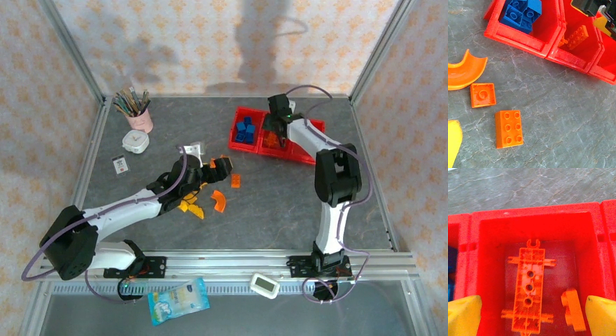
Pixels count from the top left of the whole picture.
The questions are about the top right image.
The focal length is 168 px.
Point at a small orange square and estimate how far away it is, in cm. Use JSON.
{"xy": [483, 95], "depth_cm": 23.6}
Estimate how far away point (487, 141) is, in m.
0.224
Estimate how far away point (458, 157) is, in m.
0.197
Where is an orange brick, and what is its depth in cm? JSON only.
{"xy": [509, 129], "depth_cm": 22.7}
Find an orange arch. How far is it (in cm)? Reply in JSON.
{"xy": [455, 73], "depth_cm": 22.1}
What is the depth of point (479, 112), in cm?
23.2
